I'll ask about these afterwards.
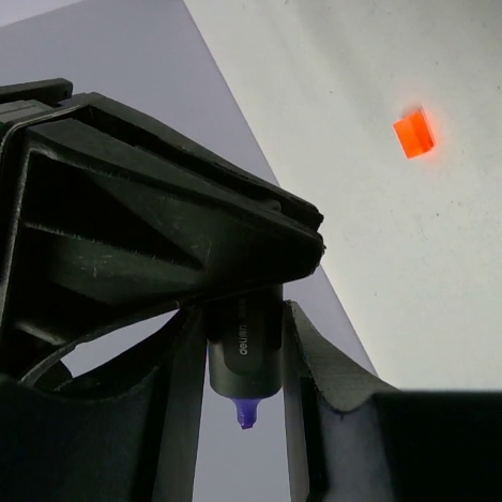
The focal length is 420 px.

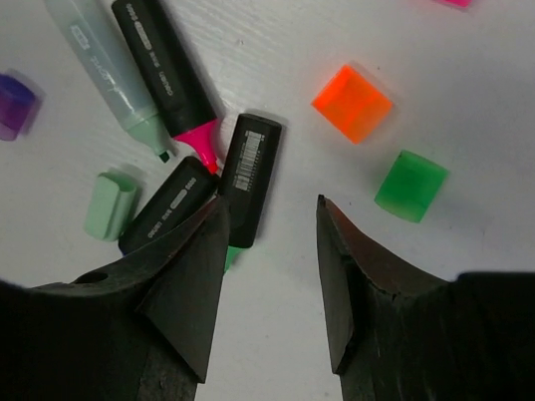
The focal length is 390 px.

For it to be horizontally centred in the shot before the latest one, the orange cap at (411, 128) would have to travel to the left.
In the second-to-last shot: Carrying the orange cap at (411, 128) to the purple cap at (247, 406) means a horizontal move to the left in the frame.
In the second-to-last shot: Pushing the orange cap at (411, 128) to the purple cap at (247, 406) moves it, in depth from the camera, closer
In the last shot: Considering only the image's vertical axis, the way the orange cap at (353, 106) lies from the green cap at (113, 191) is up.
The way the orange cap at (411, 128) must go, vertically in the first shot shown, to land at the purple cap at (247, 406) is down.
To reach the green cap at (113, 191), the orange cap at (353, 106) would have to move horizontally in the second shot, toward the left.
